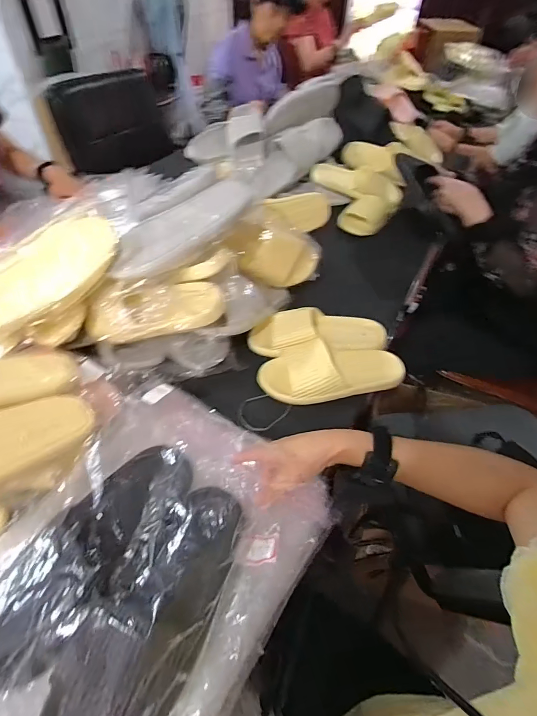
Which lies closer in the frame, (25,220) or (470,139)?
(25,220)

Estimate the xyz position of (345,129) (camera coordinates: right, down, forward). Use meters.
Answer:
(0.267, -0.794, 1.335)

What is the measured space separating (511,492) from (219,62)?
2.18 m

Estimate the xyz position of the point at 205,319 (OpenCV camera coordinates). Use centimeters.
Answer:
(-9.7, -6.0, 58.8)

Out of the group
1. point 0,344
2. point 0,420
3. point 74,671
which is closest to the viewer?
point 74,671

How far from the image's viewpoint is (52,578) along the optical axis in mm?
356

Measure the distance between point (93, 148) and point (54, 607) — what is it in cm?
189.5

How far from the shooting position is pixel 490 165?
1.44 metres

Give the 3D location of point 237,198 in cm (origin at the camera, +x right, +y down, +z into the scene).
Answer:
(-5.1, -26.4, 63.5)

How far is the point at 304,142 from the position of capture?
1.12 meters

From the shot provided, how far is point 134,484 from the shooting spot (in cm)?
41.9

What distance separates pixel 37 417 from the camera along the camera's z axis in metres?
0.49

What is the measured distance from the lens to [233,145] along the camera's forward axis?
116.2 centimetres

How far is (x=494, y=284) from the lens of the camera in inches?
38.69

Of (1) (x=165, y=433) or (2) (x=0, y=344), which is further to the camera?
(2) (x=0, y=344)

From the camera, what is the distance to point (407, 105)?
85.78 inches

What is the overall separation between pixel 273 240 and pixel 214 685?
2.136 ft

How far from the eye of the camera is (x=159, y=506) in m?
0.40

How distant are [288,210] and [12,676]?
0.92m

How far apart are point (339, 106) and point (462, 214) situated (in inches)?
26.46

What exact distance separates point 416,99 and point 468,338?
1.83m

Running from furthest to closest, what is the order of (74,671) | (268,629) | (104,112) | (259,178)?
1. (104,112)
2. (259,178)
3. (268,629)
4. (74,671)

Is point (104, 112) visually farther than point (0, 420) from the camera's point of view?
Yes
